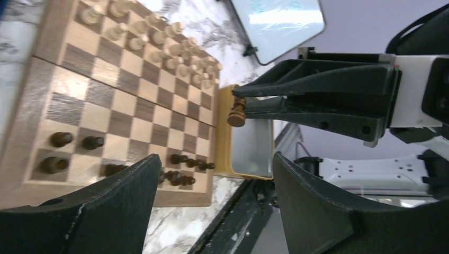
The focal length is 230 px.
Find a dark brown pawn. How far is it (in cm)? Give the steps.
Pixel: (61, 138)
Edge pixels: (50, 139), (72, 139)
Span in pixels = 72 - 50 = 22 px
True span ≈ 2.2 cm
Depth = focal length * true span / span in pixels = 230 * 2.2 / 22 = 23.0 cm
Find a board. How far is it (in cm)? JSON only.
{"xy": [100, 92], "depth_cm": 27.2}
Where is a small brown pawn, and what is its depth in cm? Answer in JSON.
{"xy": [236, 116], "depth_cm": 18.8}
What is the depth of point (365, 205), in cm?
6.5
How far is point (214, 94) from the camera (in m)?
0.452
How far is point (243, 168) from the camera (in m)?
0.535
